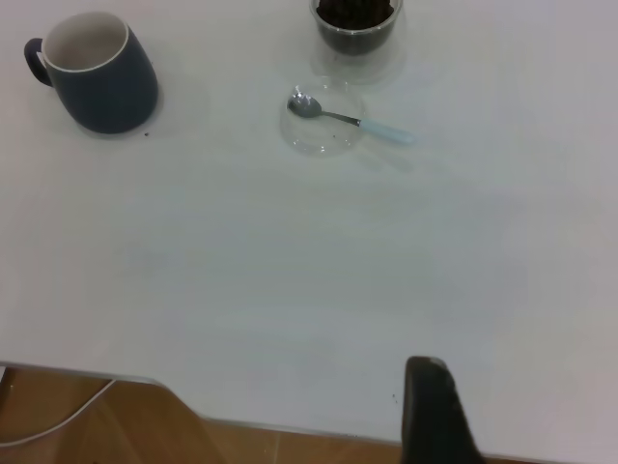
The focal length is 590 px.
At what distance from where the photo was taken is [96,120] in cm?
56.5

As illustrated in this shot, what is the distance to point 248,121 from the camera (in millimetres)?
584

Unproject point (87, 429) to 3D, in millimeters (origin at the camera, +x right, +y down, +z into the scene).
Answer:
(-433, 386, 1188)

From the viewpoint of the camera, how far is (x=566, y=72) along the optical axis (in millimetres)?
587

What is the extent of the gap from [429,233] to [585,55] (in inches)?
10.30

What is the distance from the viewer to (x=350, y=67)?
23.93 inches

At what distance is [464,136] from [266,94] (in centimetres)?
20.0

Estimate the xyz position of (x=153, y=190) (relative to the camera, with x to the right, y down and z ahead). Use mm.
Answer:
(-142, -44, 553)

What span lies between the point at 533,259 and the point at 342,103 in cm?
23.4

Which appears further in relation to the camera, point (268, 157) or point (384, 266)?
point (268, 157)

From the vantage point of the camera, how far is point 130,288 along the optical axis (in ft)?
1.671

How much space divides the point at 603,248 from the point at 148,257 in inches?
15.42

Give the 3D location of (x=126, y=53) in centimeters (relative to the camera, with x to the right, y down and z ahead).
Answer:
(-15.8, -16.3, 52.6)

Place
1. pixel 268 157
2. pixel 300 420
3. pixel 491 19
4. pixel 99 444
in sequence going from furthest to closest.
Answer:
pixel 99 444
pixel 491 19
pixel 268 157
pixel 300 420

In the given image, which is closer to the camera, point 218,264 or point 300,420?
point 300,420

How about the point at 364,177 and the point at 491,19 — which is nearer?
the point at 364,177

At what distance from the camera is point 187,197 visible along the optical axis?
1.797 feet

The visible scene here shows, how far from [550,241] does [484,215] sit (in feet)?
0.192

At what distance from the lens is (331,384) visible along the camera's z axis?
1.518 feet

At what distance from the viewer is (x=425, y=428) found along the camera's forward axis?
3.72 inches

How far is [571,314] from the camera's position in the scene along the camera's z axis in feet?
1.563

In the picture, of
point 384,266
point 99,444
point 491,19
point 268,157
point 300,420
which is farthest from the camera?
point 99,444

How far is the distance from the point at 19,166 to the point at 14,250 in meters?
0.092
